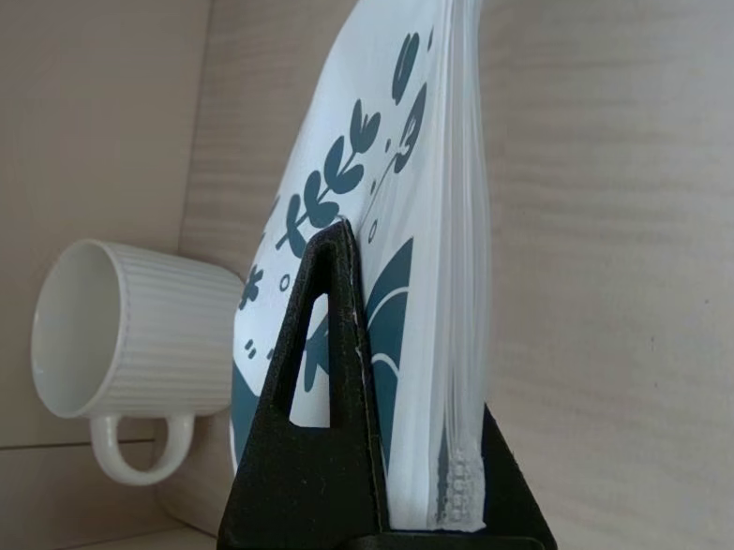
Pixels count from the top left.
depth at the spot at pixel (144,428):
13.4 inches
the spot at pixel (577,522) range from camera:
9.7 inches
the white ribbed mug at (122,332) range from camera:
10.9 inches
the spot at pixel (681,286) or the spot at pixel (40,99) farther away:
The spot at pixel (40,99)
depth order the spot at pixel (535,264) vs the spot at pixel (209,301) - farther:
The spot at pixel (209,301)
